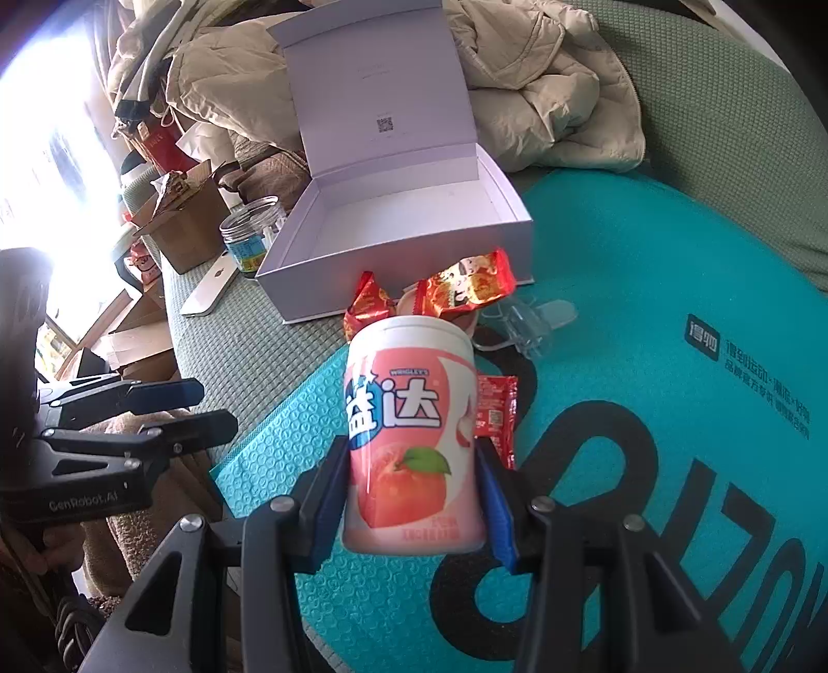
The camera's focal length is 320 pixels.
(1) Before I do anything, I need to know how wide the pink gum tub is.
a) 21 millimetres
b) 42 millimetres
Solution: b
(2) So how far away from us is the red snack packets in this picture?
a) 328 millimetres
b) 71 millimetres
c) 118 millimetres
d) 197 millimetres
Solution: d
(3) Could you figure out which of the pink gum tub and the white box is farther away?
a) the white box
b) the pink gum tub
Solution: a
(4) What depth would a depth sensor at the camera report for the teal padded mailer?
a) 217 millimetres
b) 390 millimetres
Solution: a
(5) Measure the red snack packets @ (456, 293) to the white box @ (409, 218), straight line.
a) 94 millimetres
b) 186 millimetres
c) 24 millimetres
d) 47 millimetres
Solution: b
